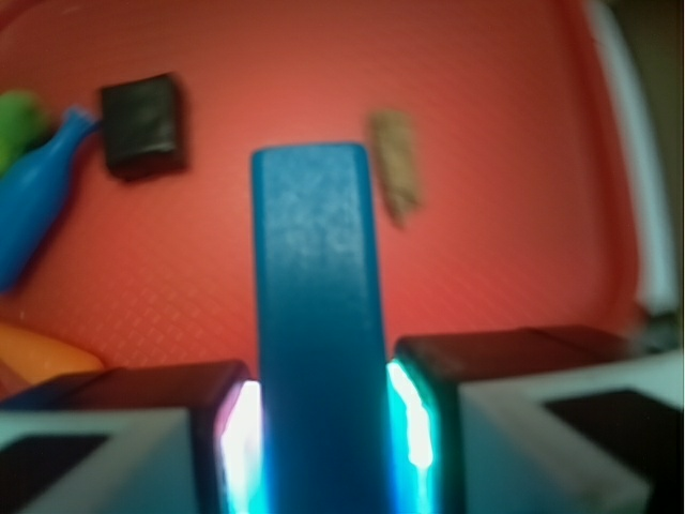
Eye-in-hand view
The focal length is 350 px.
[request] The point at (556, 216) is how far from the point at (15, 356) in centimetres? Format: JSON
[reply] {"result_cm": 31.5}
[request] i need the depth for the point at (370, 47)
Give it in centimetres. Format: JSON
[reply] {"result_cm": 20.3}
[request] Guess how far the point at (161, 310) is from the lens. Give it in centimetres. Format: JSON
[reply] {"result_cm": 19.7}
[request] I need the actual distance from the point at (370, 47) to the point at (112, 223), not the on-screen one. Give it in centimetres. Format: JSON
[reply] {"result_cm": 18.1}
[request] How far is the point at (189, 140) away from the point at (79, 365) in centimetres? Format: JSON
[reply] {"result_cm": 13.6}
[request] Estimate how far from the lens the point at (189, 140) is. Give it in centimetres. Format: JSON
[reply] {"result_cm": 19.8}
